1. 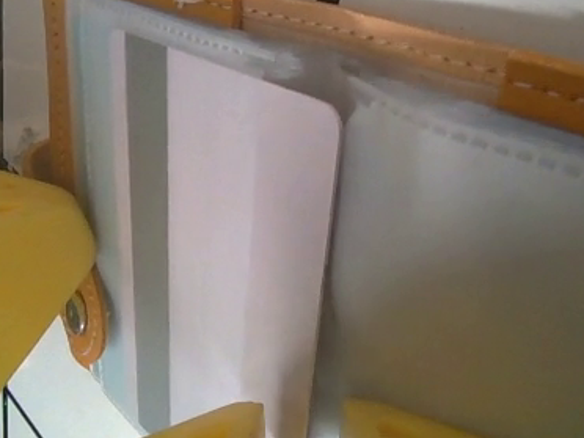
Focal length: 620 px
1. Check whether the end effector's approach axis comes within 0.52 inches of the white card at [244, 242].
No.
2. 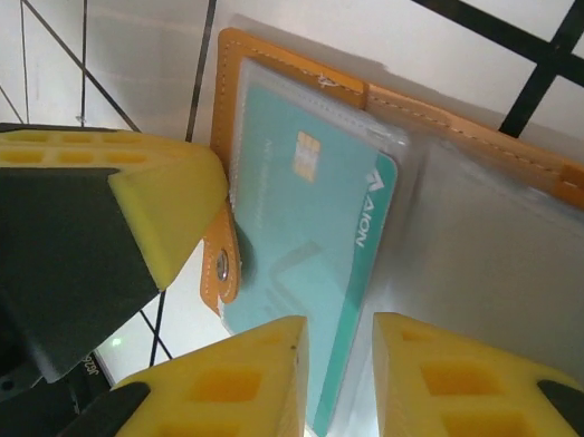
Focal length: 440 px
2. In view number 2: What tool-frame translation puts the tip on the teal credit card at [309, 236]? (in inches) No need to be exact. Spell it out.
Left by zero inches; up by zero inches; forward by one inch.
